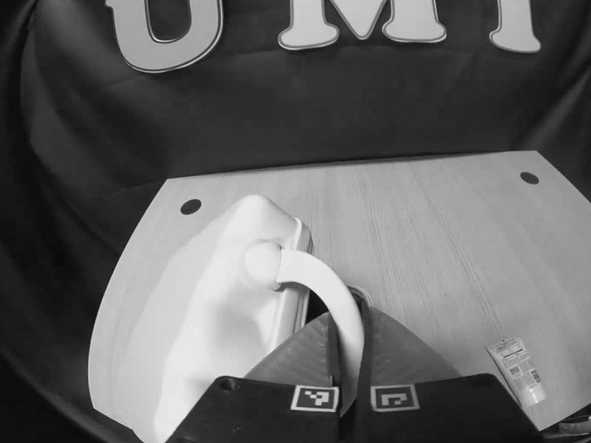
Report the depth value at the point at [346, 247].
Roughly 461mm.

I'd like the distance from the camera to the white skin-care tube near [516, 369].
Roughly 224mm.

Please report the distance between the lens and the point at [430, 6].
Roughly 329mm.

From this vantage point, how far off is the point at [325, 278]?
Roughly 140mm.

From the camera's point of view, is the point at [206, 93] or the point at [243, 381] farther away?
The point at [206, 93].

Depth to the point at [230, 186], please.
Roughly 644mm.

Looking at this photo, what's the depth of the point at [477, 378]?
Roughly 60mm.

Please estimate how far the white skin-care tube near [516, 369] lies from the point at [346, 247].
Roughly 353mm.

